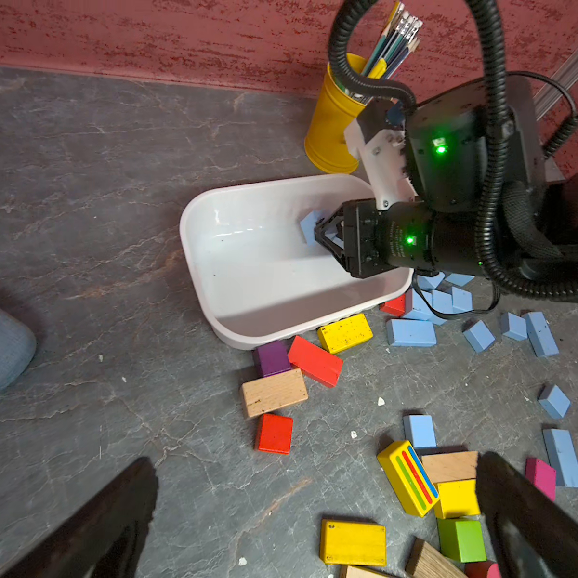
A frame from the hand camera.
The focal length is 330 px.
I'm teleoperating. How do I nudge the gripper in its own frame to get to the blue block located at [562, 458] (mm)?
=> The fingertips will meet the blue block located at [562, 458] after a gripper-frame move of 300 mm to the right, 265 mm down and 200 mm forward.
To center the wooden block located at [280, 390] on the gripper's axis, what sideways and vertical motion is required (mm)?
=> Shift 35 mm to the left and 136 mm down.
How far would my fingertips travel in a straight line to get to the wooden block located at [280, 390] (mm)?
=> It measures 224 mm.
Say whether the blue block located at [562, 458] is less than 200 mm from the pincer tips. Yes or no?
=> no
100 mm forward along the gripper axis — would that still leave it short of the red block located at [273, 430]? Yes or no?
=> yes
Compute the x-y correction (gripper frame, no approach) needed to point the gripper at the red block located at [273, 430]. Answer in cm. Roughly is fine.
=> The in-plane displacement from the gripper axis to the red block located at [273, 430] amounts to 4 cm to the left and 16 cm down.
